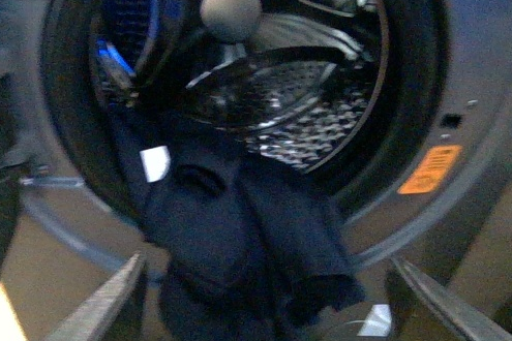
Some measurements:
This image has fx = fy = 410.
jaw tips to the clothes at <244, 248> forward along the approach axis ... 29 cm.
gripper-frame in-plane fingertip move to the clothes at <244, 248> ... 1 cm to the right, then 22 cm down.
